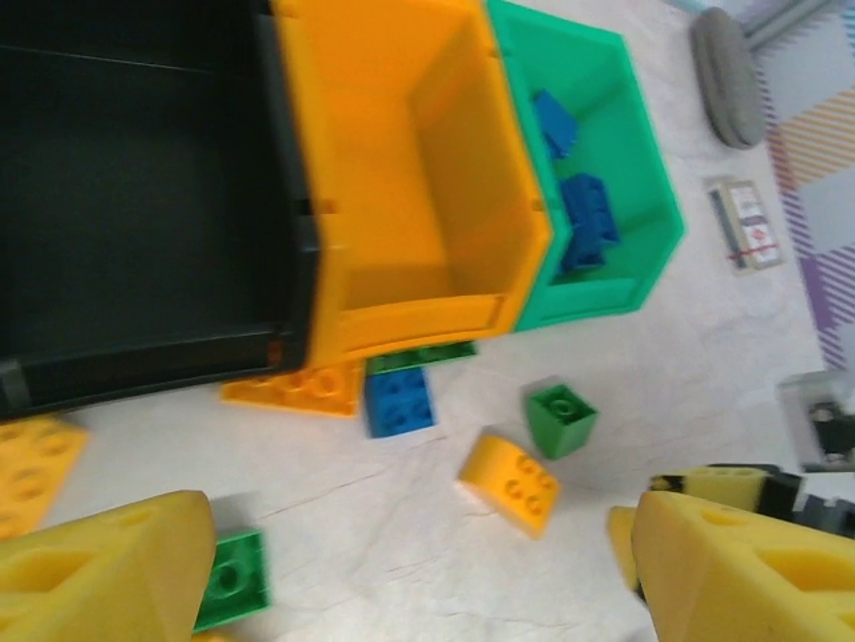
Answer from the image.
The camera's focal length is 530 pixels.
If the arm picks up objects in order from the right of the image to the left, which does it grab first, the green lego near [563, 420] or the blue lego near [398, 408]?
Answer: the green lego
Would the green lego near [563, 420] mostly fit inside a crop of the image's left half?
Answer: no
